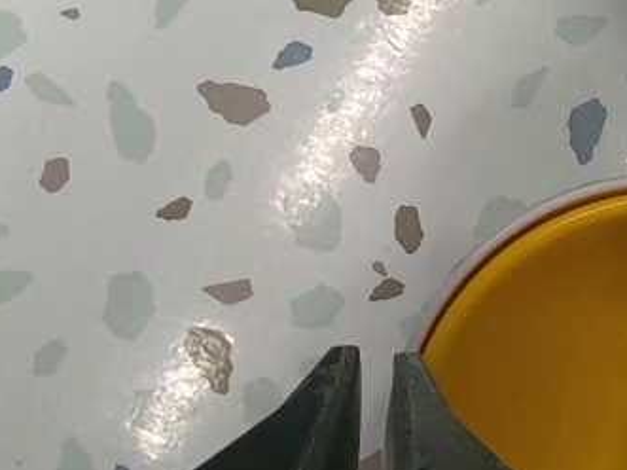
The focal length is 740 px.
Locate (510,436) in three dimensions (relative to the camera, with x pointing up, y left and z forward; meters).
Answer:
(-0.048, -0.047, 0.172)

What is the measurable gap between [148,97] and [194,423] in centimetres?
9.5

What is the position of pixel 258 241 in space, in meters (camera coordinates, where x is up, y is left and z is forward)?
(-0.002, 0.015, 0.218)

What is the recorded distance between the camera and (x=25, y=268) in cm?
22.3

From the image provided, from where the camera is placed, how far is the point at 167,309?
219mm

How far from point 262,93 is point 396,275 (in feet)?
0.216

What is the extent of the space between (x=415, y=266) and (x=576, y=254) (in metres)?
0.064

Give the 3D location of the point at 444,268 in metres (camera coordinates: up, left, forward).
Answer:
(-0.010, -0.038, 0.214)

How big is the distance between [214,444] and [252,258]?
0.179ft

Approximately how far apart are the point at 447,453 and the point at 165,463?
0.476ft

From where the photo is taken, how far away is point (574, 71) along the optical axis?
0.213 metres

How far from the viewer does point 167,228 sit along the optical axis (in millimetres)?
220

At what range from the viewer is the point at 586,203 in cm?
14.7

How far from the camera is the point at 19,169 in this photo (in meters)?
0.224

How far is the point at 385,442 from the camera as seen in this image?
0.213 metres

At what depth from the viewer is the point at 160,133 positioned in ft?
0.725

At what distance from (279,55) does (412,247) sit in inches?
2.67

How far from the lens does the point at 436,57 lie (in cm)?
21.6
